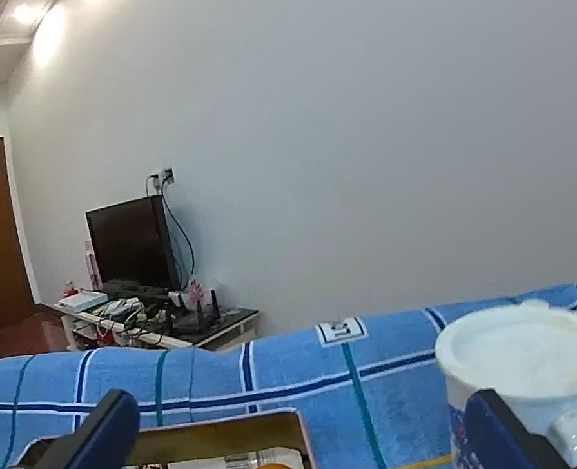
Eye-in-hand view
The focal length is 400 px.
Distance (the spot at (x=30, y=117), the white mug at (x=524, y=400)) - 4.04 m
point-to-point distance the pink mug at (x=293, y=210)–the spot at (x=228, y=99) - pink mug not visible
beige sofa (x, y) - no beige sofa in view
